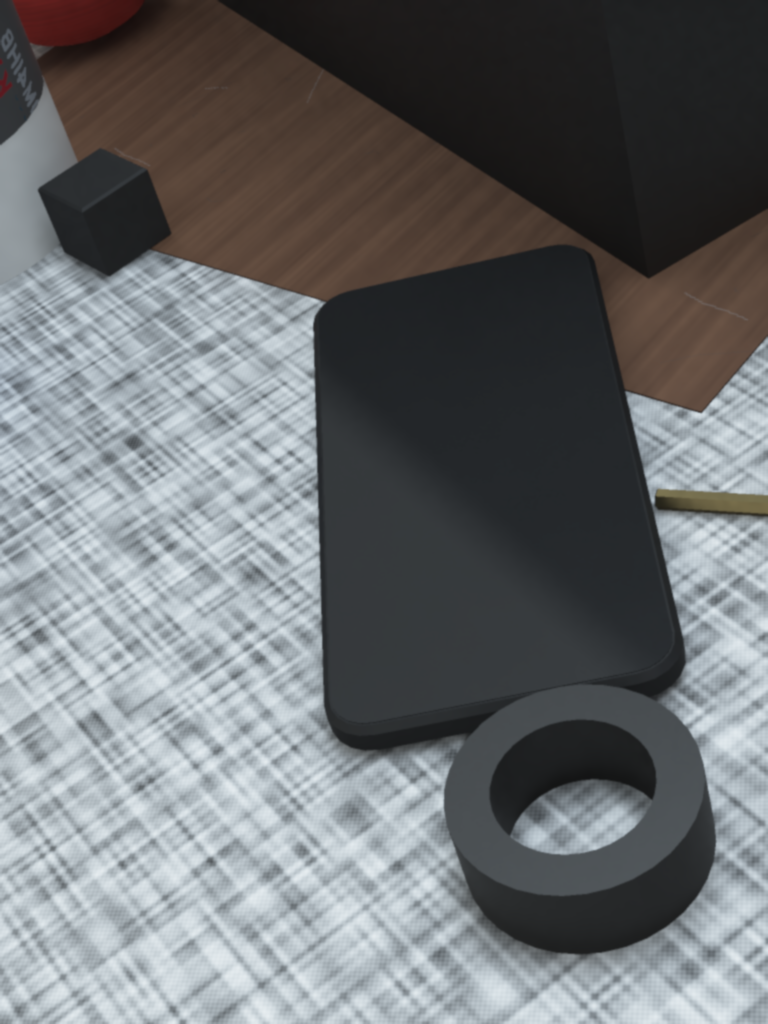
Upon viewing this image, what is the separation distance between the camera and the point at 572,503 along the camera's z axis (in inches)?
16.34

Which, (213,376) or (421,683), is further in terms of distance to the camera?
(213,376)

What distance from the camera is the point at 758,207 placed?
492mm

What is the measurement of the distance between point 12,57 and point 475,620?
25.1 cm

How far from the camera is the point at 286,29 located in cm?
62.1

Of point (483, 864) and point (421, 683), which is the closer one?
point (483, 864)

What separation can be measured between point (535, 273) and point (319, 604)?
0.118m

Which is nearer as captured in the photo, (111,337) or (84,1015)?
(84,1015)

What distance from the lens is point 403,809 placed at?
373mm

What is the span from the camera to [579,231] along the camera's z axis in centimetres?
50.5

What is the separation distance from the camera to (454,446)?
439 millimetres

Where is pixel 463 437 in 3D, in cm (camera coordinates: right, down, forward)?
(1.9, -1.8, 44.1)

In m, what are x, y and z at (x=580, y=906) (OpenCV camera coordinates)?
(0.036, 0.071, 0.328)

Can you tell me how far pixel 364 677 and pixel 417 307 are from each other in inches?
5.16

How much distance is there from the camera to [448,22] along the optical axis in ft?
1.666

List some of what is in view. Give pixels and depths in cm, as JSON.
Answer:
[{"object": "cube", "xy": [105, 211], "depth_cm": 53.6}]

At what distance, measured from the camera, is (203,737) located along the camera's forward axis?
401mm

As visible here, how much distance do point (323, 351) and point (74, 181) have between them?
115 mm
